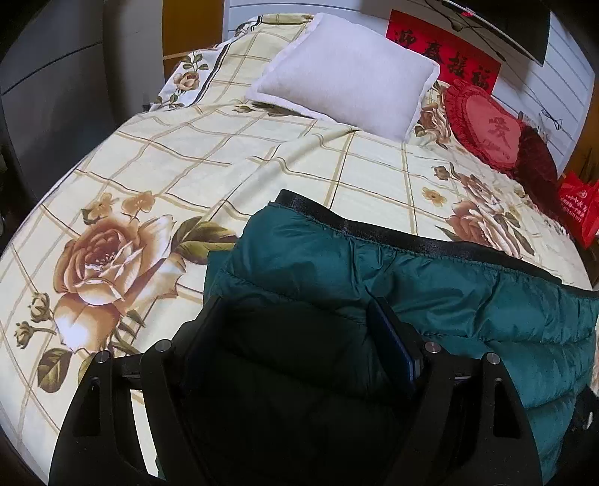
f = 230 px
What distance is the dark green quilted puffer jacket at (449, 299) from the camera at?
12 centimetres
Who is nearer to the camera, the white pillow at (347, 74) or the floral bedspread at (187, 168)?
the floral bedspread
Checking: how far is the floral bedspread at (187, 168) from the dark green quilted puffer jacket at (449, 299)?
33 centimetres
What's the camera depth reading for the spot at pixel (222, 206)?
23 centimetres
